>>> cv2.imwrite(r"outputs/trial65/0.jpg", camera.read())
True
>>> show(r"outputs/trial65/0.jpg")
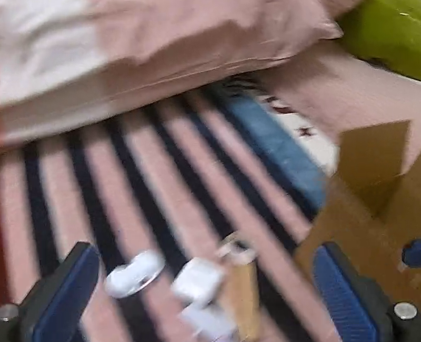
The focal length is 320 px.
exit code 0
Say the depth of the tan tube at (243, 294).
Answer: Estimated at 0.316 meters.
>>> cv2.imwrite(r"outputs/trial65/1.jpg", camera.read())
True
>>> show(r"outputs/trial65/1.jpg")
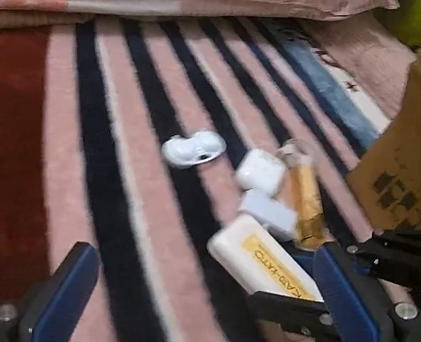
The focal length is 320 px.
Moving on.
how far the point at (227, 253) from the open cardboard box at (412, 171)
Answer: The distance is about 0.202 meters.
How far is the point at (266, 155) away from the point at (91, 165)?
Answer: It comes to 0.164 meters.
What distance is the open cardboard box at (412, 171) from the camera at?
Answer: 0.268 meters, roughly.
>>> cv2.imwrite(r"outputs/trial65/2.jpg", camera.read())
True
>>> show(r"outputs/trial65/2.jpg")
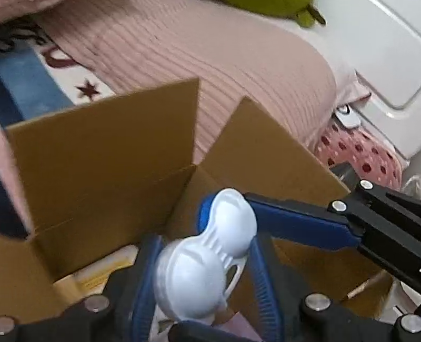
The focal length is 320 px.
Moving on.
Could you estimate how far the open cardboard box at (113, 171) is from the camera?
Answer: Around 0.190 meters.
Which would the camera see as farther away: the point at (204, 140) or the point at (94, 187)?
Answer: It's the point at (204, 140).
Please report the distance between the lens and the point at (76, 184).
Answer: Approximately 0.172 meters.
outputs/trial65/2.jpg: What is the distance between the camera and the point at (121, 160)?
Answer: Close to 0.191 meters.
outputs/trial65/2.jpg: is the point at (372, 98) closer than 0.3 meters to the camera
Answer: no
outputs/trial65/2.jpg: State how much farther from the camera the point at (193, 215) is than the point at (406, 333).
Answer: Roughly 0.209 meters farther from the camera.
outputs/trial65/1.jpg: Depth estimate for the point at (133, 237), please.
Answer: Roughly 0.225 meters.
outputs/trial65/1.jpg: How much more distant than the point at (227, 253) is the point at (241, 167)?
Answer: The gap is 0.089 meters.
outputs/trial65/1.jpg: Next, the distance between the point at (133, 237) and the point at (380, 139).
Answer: Around 0.263 meters.
